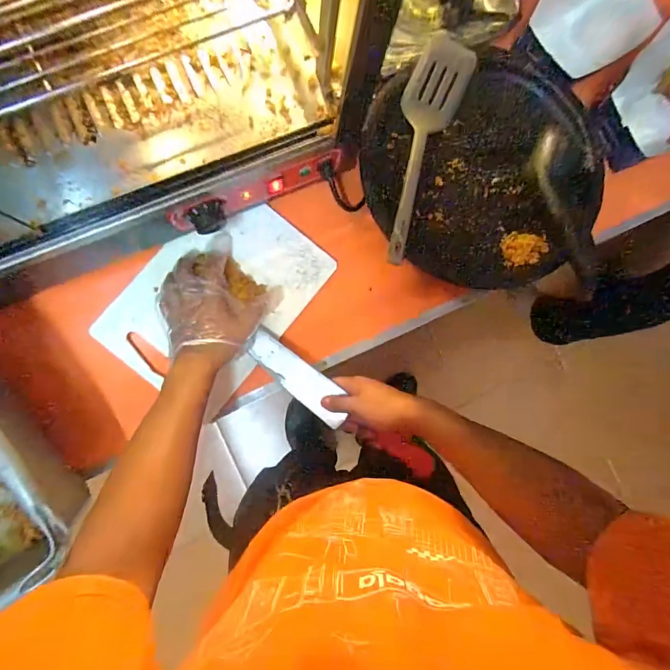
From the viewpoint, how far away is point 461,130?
60.1 cm

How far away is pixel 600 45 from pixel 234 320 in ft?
2.402

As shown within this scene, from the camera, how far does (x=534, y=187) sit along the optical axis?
56.9cm

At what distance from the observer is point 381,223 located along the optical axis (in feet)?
1.901

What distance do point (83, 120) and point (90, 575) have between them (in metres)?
0.466

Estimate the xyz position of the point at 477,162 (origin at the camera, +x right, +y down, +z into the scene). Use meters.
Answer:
(0.209, -0.254, 0.592)

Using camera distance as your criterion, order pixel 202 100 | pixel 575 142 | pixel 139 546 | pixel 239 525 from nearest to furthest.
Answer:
pixel 139 546 < pixel 202 100 < pixel 575 142 < pixel 239 525

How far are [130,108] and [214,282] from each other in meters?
0.218

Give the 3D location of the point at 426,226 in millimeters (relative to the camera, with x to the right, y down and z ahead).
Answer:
(136, -160, 592)

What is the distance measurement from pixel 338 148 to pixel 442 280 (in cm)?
23.5

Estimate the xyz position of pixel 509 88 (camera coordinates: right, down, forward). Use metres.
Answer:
(0.259, -0.367, 0.598)

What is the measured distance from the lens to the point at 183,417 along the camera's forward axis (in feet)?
1.460

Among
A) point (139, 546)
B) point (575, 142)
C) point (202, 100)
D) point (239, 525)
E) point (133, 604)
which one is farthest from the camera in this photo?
point (239, 525)

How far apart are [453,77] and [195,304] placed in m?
0.471

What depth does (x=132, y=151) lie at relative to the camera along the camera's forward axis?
464 mm

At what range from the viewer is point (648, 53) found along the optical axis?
0.601 m

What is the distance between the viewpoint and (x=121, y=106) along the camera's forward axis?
46.6 cm

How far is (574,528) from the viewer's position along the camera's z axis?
1.250 ft

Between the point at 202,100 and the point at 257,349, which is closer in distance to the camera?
the point at 202,100

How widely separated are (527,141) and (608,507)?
1.591 ft

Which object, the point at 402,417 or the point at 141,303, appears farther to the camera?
the point at 141,303

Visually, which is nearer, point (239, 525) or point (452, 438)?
point (452, 438)

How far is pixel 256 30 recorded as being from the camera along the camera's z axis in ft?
1.559
